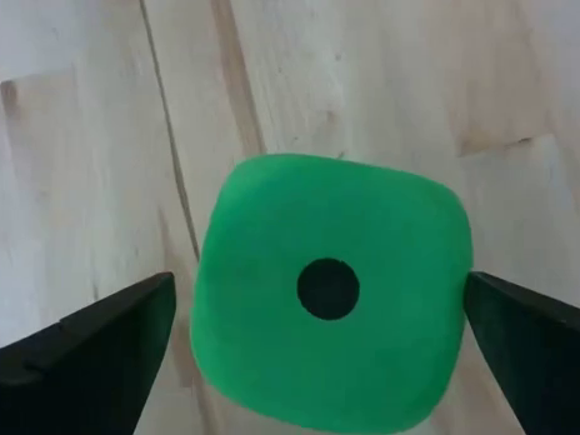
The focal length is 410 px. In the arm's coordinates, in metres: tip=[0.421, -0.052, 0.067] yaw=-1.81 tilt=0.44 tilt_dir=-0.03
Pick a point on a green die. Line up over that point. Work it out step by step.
Green die: pixel (338, 255)
Spot straight below the gripper: (322, 286)
Error right in the image ≈ 0.005 m
Error up in the image ≈ 0.009 m
Image right, in the arm's axes = (cos(yaw), sin(yaw)) = (cos(-1.81), sin(-1.81)) = (-0.237, -0.972)
Image up, in the arm's axes = (-sin(yaw), cos(yaw)) = (0.972, -0.237)
Move = error right × image right + error up × image up = 0.005 × (-0.237, -0.972) + 0.009 × (0.972, -0.237) = (0.008, -0.007) m
New position = tip + move = (0.421, -0.052) + (0.008, -0.007) = (0.429, -0.059) m
Distance to move = √(0.008² + (-0.007)²) = 0.011 m
Already lined up (within 0.02 m)? 0.011 < 0.02, so yes
